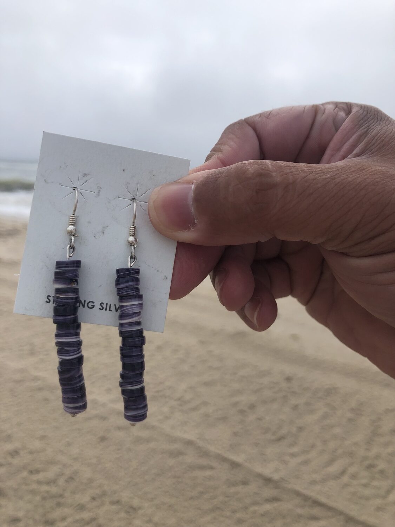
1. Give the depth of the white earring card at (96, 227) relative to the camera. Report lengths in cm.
Approx. 14.8 centimetres
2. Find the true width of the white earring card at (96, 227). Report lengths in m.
Approx. 0.040 metres
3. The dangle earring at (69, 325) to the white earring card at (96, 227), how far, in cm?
Approx. 2.7 centimetres
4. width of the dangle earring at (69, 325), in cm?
Approx. 0.6 centimetres
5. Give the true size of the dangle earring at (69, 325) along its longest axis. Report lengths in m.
Approx. 0.059 metres
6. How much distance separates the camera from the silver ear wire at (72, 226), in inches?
Approx. 5.7 inches
